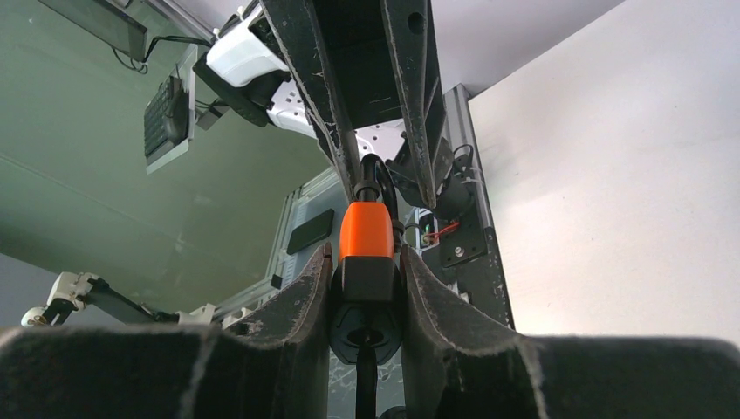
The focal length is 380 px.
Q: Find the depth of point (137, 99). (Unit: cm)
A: roughly 112.6 cm
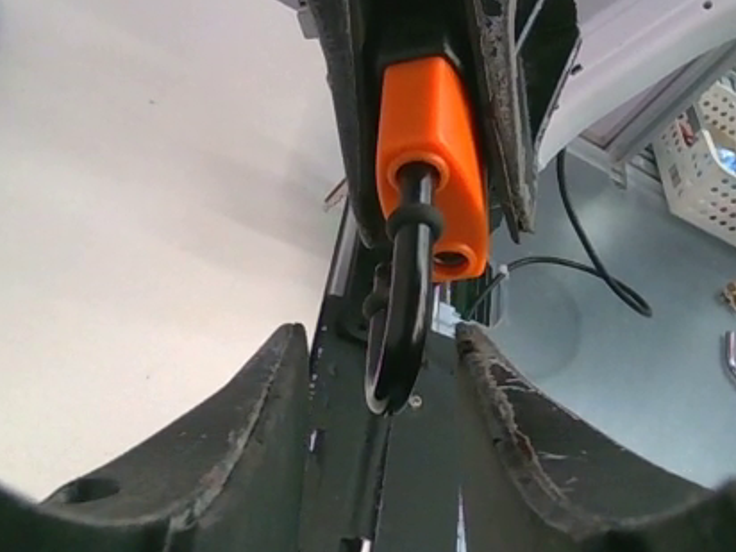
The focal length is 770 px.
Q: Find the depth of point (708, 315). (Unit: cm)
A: roughly 78.9 cm
